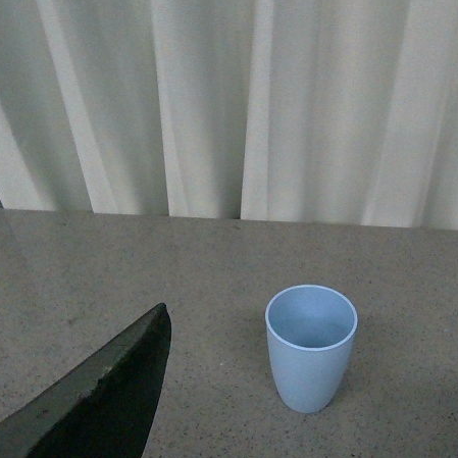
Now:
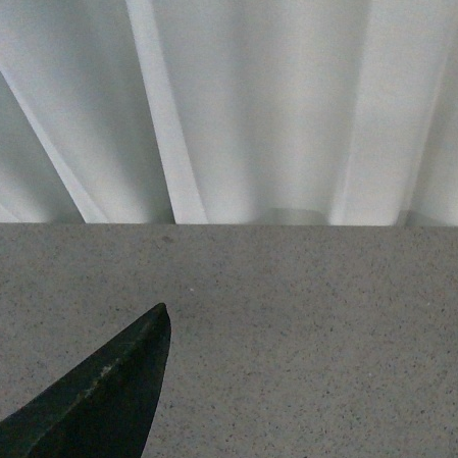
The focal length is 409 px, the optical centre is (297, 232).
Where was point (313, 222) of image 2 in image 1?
[350, 222]
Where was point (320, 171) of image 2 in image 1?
[359, 177]
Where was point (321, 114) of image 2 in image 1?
[364, 131]
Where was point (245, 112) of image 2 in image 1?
[311, 127]
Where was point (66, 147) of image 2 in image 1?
[182, 145]
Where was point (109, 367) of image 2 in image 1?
on the gripper
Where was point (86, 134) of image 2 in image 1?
[196, 137]
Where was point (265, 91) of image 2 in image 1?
[327, 112]
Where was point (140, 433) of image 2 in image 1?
on the gripper
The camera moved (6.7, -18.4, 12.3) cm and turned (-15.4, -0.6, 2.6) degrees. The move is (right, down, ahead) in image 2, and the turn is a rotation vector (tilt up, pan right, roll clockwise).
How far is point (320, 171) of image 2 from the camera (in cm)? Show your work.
Same point in image 1: (359, 177)
Lens distortion: small
Corrected for the turn = (359, 177) rotated by (15.4, 0.6, -2.6) degrees = (363, 55)
Parallax in y = 55 - 171 = -116 px
Pixels from centre = 55 - 232 = -177 px
Depth = (focal length * move down - pixels from centre * move ahead) / parallax = (409 * (-18.4) - (-177) * 12.3) / (-116) = (-7525.6 - (-2177.1)) / (-116) = -5348.5 / (-116) = 46.1 cm
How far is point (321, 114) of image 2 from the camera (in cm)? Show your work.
Same point in image 1: (364, 131)
Lens distortion: small
Corrected for the turn = (364, 131) rotated by (15.4, 0.6, -2.6) degrees = (368, -1)
Parallax in y = -1 - 114 = -115 px
Pixels from centre = -1 - 232 = -233 px
Depth = (focal length * move down - pixels from centre * move ahead) / parallax = (409 * (-18.4) - (-233) * 12.3) / (-115) = (-7525.6 - (-2865.9)) / (-115) = -4659.7 / (-115) = 40.5 cm
